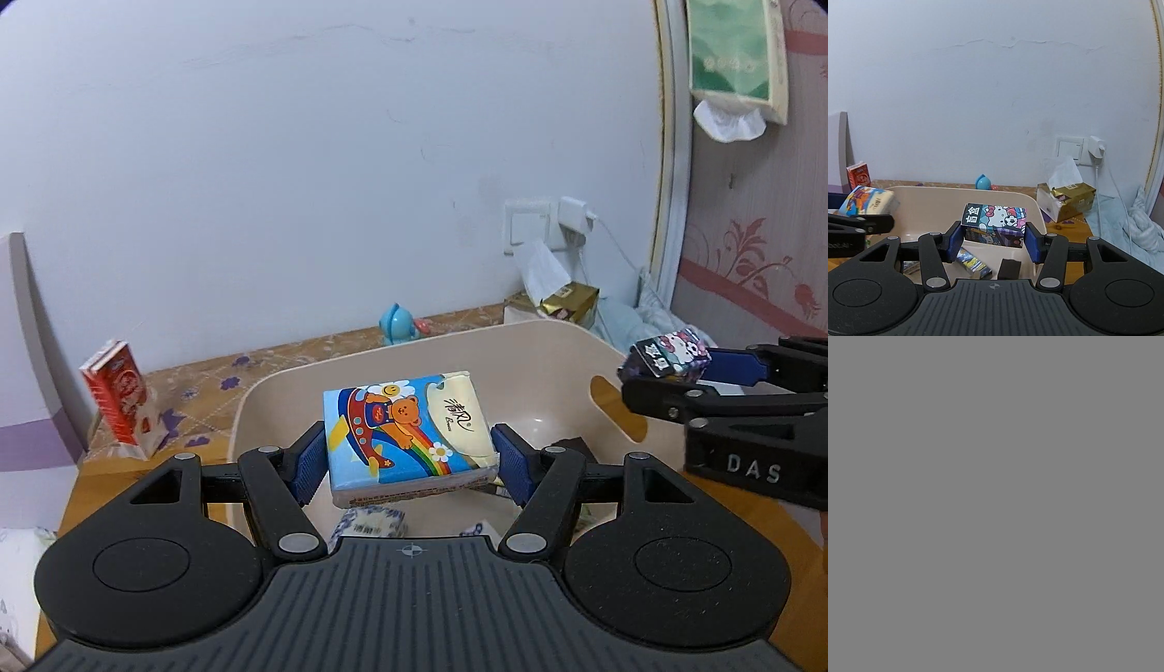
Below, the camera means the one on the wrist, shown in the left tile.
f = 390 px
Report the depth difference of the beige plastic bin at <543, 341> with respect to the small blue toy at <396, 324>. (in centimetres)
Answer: -14.7
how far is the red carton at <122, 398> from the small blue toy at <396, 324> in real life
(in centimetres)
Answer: 34.5
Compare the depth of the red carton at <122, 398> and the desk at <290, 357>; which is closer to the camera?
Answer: red carton
